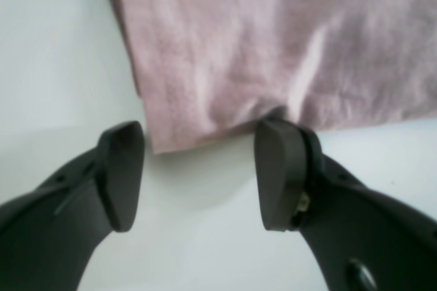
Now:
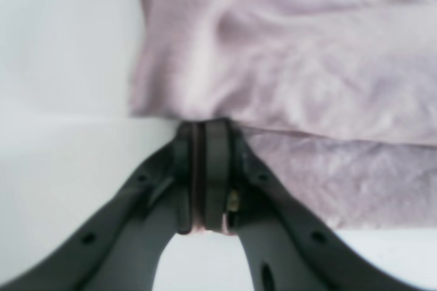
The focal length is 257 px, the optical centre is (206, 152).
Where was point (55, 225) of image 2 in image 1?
[2, 106]
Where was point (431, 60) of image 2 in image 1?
out of view
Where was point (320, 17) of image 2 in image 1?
out of view
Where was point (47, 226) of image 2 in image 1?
out of view
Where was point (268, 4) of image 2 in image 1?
out of view
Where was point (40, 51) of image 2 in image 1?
out of view
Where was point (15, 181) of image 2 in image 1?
out of view
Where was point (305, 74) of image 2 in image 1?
out of view
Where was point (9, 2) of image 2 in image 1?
out of view
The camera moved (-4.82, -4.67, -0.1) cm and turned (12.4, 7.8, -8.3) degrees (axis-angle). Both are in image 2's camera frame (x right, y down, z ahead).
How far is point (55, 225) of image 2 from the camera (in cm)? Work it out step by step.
Same point in image 1: (2, 106)
Lens distortion: small
Corrected for the turn = (2, 106) rotated by (-12.4, -7.8, 8.3) degrees = (-49, 125)
Disparity in x = -49 − 55 = -104 px
Pixels from centre = -49 − 206 = -255 px
Depth = (focal length × move right − pixels from centre × move ahead) / disparity = (257 × (-4.82) − (-255) × (-0.1)) / (-104) = (-1238.74 − 25.5) / (-104) = -1264.24 / (-104) = 12.2 cm
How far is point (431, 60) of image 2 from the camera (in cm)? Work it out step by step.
Same point in image 1: out of view, so can't triangulate
Depth ≈ 12.1 cm
